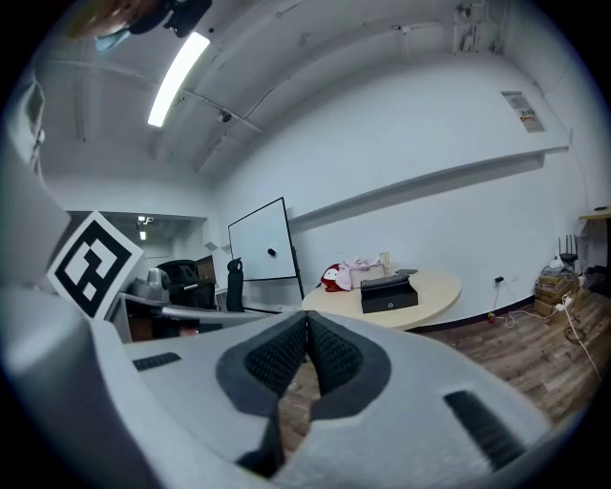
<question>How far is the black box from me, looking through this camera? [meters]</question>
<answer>0.63 metres</answer>
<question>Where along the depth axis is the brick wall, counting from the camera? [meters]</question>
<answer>I can't find the brick wall in this picture.</answer>
